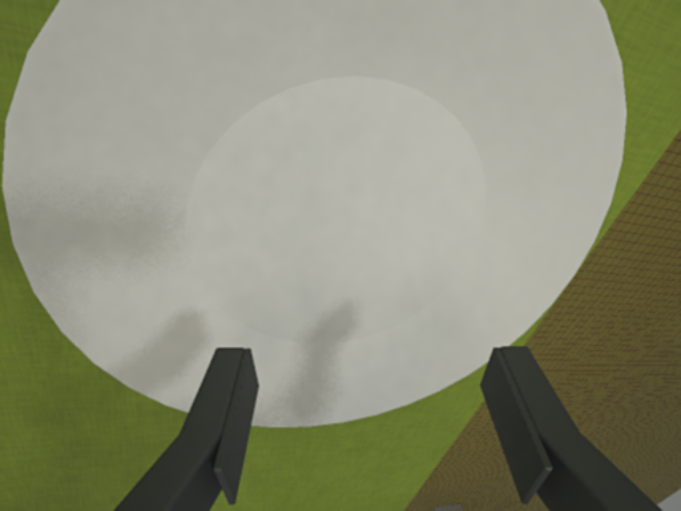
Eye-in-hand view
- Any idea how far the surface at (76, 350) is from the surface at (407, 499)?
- 37.4 cm
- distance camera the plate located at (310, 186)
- 16.8 cm
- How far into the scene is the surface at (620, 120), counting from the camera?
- 15.8 cm
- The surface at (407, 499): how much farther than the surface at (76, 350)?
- 21.1 cm
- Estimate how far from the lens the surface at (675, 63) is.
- 17.5 cm
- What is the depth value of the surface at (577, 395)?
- 205.8 cm
